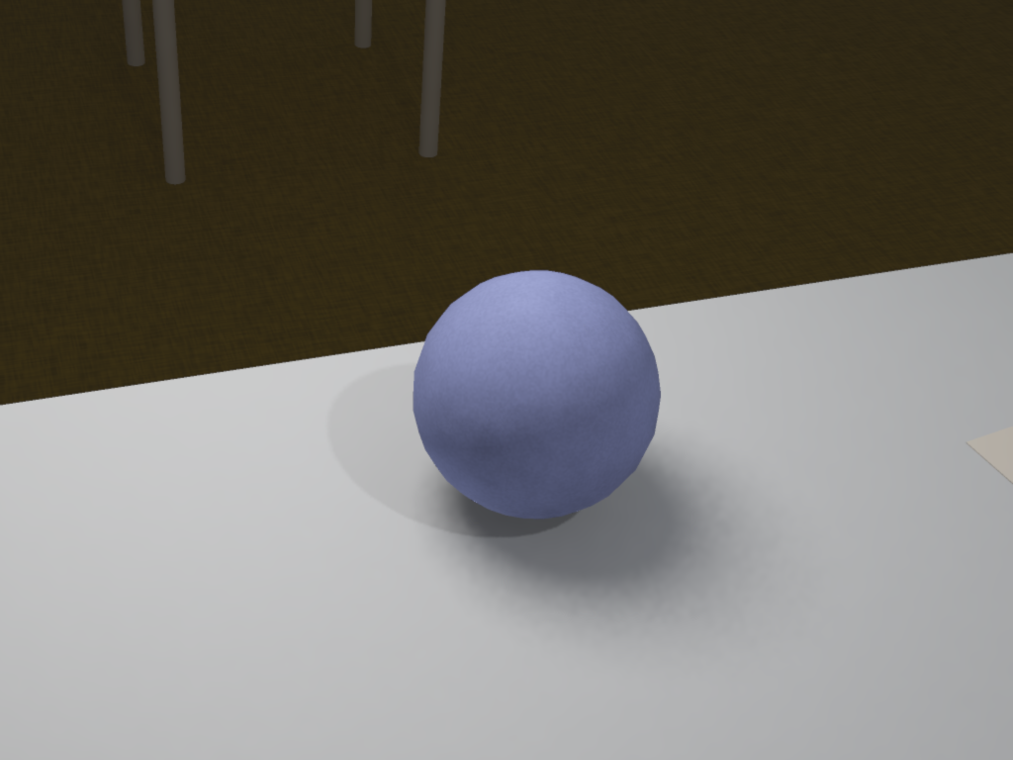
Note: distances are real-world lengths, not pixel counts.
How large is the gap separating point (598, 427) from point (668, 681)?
5.6cm

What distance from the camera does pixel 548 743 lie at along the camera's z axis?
0.968 ft

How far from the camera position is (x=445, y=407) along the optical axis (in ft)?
1.04

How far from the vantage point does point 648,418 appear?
1.065 ft

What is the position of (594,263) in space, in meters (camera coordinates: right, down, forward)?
(0.121, -0.160, 2.026)

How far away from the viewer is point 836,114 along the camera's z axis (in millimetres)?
2440

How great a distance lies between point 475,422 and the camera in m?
0.31

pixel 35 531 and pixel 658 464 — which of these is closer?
pixel 35 531

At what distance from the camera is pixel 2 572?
0.32 m

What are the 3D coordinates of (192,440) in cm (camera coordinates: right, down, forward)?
(-7.7, 1.5, 35.9)

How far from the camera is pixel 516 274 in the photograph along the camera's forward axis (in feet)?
1.08

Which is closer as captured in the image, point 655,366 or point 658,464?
point 655,366

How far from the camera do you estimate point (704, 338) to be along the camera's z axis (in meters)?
0.41

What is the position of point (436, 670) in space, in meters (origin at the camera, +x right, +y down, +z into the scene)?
(-0.015, 0.061, 0.308)

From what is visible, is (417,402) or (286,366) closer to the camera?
(417,402)

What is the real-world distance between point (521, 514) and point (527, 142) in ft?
6.54

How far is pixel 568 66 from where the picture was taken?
2.50 meters

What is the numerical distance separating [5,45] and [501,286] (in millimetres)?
2297

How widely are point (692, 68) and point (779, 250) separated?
1.874ft

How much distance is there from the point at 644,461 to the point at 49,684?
150mm
